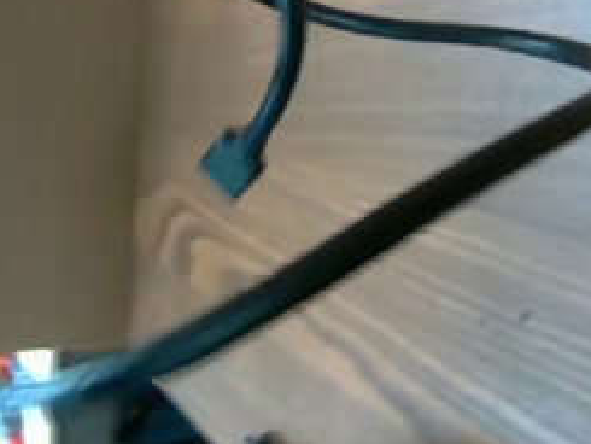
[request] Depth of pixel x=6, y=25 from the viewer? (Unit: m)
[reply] about 0.884 m
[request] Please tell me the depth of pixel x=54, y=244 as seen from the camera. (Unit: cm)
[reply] about 96.4 cm
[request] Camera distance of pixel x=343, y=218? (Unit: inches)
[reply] about 22.0 in
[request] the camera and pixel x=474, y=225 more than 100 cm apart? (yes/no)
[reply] no
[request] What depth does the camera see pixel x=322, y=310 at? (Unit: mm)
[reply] about 591 mm
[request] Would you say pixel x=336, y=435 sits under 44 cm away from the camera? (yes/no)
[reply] no
